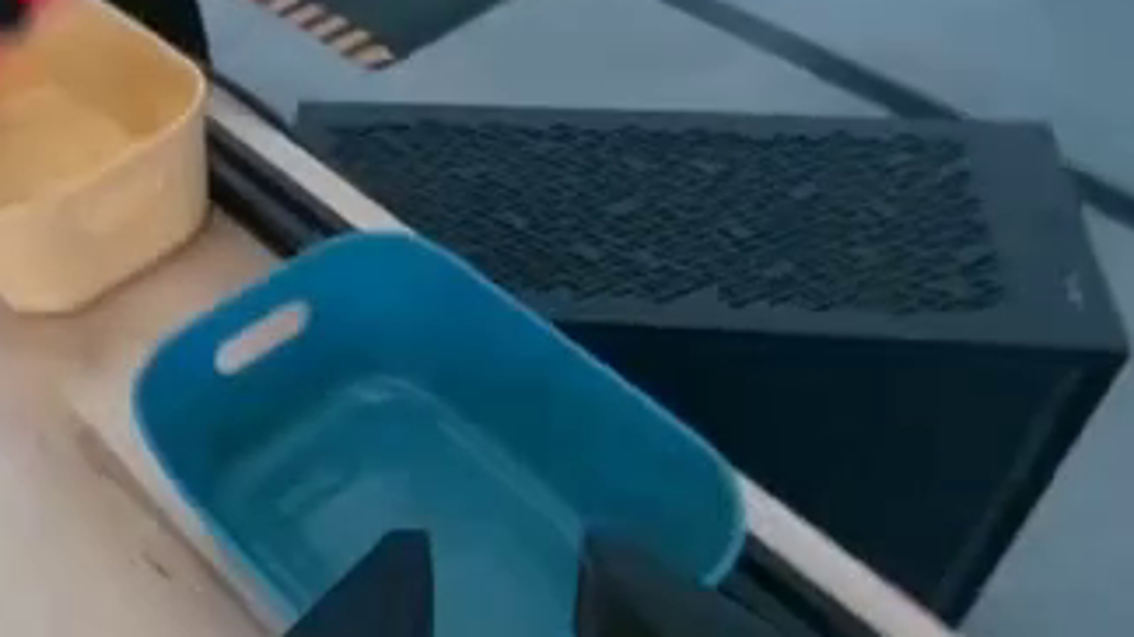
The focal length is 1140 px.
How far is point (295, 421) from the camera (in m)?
0.370
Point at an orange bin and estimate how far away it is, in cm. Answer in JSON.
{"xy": [82, 96], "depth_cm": 49.2}
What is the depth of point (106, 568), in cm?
34.9
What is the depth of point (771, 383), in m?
0.787
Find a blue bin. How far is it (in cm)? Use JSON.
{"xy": [369, 404], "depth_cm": 37.7}
